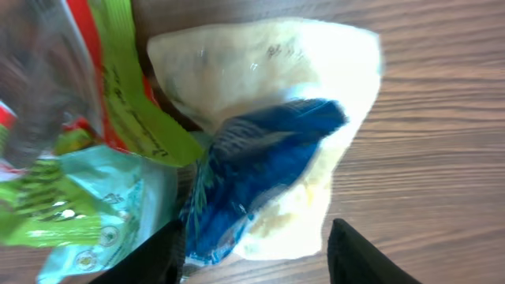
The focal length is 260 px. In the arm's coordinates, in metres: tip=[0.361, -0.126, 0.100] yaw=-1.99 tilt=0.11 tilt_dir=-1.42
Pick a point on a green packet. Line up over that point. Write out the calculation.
Green packet: at (144, 133)
Going straight down, the gripper lands at: (250, 224)
Error right in the image ≈ -0.043 m
Error up in the image ≈ 0.030 m
Image right, in the arm's axes = (cos(yaw), sin(yaw)) = (cos(-1.99), sin(-1.99)) = (-0.407, -0.913)
Image up, in the arm's axes = (-sin(yaw), cos(yaw)) = (0.913, -0.407)
Move = error right · image right + error up · image up = -0.043 · (-0.407, -0.913) + 0.030 · (0.913, -0.407) = (0.045, 0.027) m
Goal = tip + move = (0.361, -0.126) + (0.045, 0.027) = (0.406, -0.099) m
Length of the move = √(0.045² + 0.027²) = 0.052 m
Lined up to begin with (within 0.02 m)? 0.052 ≥ 0.02, so no
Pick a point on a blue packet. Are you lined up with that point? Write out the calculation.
Blue packet: at (253, 162)
Going straight down, the gripper lands at: (250, 224)
Error right in the image ≈ 0.002 m
Error up in the image ≈ 0.026 m
Image right, in the arm's axes = (cos(yaw), sin(yaw)) = (cos(-1.99), sin(-1.99)) = (-0.407, -0.913)
Image up, in the arm's axes = (-sin(yaw), cos(yaw)) = (0.913, -0.407)
Move = error right · image right + error up · image up = 0.002 · (-0.407, -0.913) + 0.026 · (0.913, -0.407) = (0.023, -0.012) m
Goal = tip + move = (0.361, -0.126) + (0.023, -0.012) = (0.384, -0.138) m
Length of the move = √(0.023² + (-0.012)²) = 0.026 m
Lined up (within 0.02 m)? 0.026 ≥ 0.02, so no
